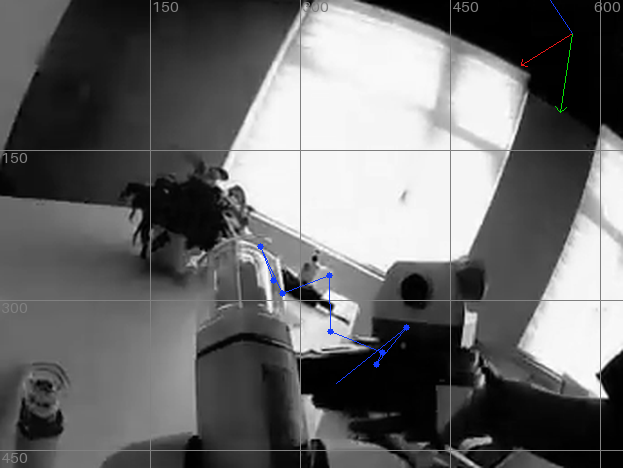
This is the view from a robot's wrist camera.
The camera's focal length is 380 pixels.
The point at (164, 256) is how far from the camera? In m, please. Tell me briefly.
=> About 1.04 meters.
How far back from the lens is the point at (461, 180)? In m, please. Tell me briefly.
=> Close to 2.40 meters.
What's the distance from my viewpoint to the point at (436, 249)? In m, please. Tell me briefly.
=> Its depth is about 2.43 meters.
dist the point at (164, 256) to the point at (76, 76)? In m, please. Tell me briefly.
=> Roughly 2.86 meters.
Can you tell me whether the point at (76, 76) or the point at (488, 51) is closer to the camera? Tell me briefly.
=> It's the point at (488, 51).
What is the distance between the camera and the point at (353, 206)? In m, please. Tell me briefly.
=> Maybe 2.53 meters.
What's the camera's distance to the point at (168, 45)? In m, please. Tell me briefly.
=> Close to 2.68 meters.
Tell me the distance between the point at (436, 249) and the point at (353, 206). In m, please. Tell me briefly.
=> ~0.62 meters
